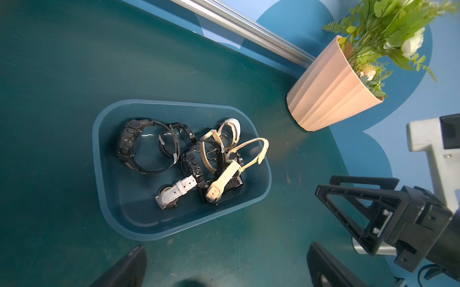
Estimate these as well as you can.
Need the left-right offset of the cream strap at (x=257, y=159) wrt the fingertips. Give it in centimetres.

Just about 5.3 centimetres right.

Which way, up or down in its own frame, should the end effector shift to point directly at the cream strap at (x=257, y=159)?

Move the gripper down.

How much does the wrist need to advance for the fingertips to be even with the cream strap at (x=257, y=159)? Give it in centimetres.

About 17.9 centimetres along the axis.

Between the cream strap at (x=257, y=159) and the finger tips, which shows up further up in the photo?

In the photo, the cream strap at (x=257, y=159) appears further up.

